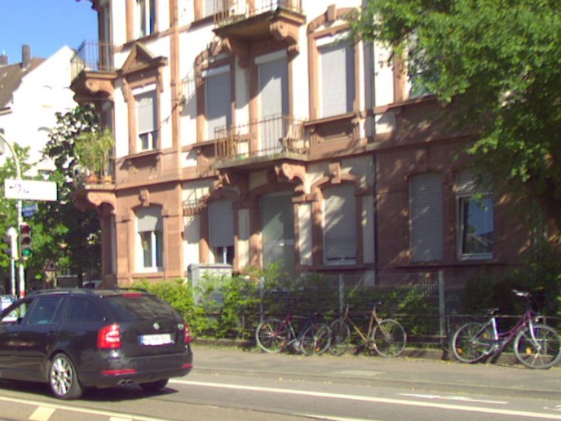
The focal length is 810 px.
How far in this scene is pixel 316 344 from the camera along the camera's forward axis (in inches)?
620

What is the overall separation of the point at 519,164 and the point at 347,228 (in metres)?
8.80

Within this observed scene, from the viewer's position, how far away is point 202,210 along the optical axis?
24391 millimetres

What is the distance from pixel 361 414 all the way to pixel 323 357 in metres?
6.14

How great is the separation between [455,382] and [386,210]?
29.0 ft

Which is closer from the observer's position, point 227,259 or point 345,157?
point 345,157

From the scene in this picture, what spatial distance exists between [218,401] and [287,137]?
12687 millimetres

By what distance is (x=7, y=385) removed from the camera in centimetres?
1126

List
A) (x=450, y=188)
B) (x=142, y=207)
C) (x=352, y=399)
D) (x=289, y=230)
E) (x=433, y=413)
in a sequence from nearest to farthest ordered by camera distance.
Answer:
(x=433, y=413) → (x=352, y=399) → (x=450, y=188) → (x=289, y=230) → (x=142, y=207)

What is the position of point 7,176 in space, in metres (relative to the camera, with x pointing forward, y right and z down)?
(56.83, -19.65, -2.51)

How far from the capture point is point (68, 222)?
32.8 m

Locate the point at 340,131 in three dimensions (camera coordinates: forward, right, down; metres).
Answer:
(21.63, 1.43, -1.93)

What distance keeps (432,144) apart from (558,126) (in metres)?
6.09

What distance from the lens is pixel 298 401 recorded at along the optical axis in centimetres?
1085

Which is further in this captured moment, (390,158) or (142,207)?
(142,207)

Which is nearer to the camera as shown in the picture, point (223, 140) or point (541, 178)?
point (541, 178)

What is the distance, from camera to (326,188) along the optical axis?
21792 mm

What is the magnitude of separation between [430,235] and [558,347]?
6381mm

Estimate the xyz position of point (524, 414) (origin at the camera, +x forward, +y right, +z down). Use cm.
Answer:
(965, 272, 226)

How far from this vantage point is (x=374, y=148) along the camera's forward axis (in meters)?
20.7

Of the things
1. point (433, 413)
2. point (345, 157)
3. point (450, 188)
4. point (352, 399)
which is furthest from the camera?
point (345, 157)

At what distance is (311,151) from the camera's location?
72.6 feet

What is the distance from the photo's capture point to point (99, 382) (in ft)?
32.2
